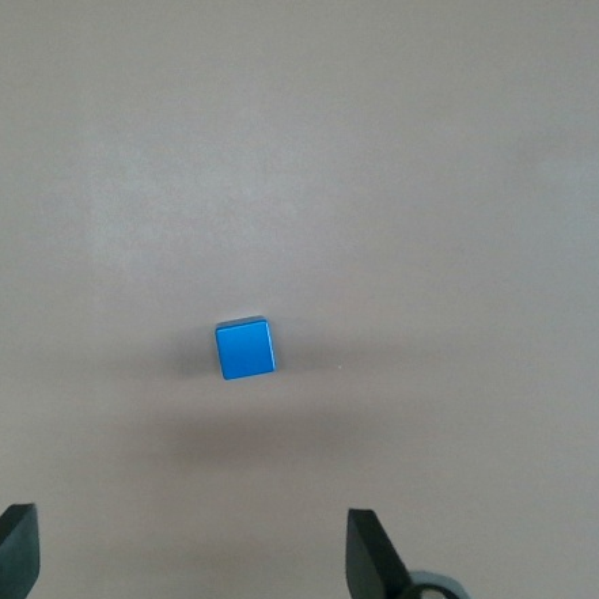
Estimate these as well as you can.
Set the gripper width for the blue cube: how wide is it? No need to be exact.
about 0.05 m
